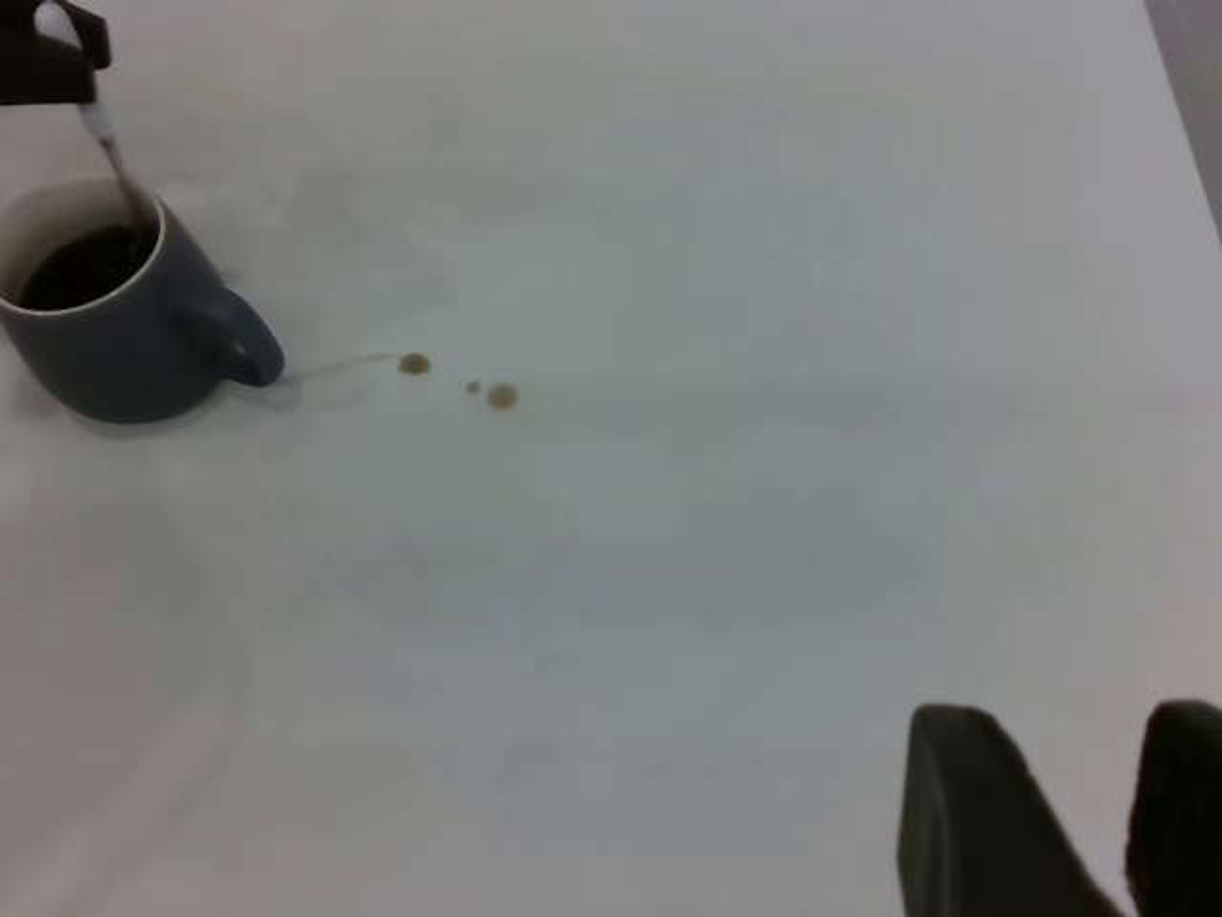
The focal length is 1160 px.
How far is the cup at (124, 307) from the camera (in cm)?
51.9
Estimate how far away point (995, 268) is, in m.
0.602
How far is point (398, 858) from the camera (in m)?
0.458
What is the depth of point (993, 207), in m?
0.623
